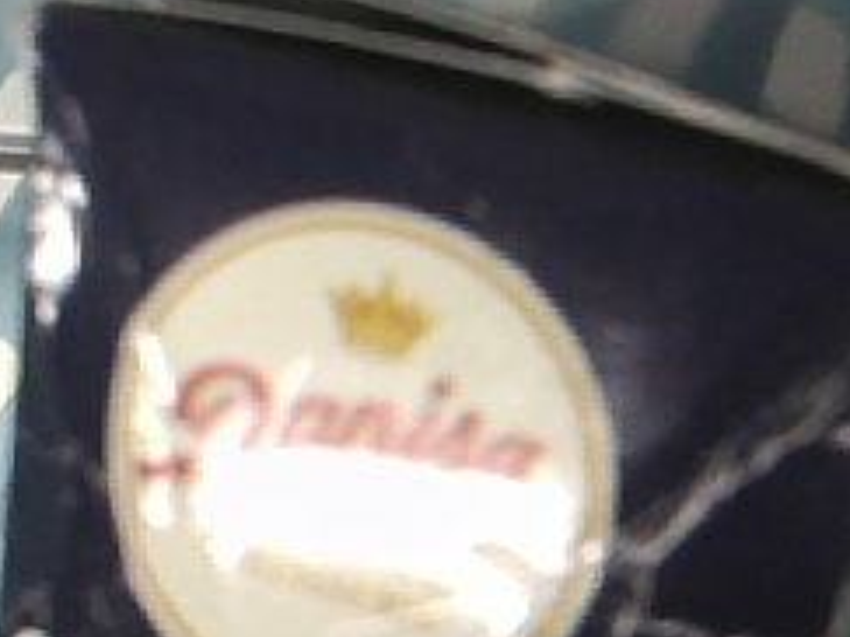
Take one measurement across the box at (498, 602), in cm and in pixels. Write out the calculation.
Real span: about 4.1 cm
Edges: (10, 556), (842, 635)
Span in pixels = sqrt((842 - 10)^2 + (635 - 556)^2) = 836 px
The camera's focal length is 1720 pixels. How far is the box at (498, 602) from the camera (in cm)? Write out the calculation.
Distance from the camera = focal length * real span / span in pixels = 1720 * 4.1 / 836 = 8.4 cm
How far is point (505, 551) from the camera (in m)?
0.08
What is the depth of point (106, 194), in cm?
8.2
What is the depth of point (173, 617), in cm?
8.5
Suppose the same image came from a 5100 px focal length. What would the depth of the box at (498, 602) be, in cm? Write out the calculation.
Distance from the camera = focal length * real span / span in pixels = 5100 * 4.1 / 836 = 25.0 cm
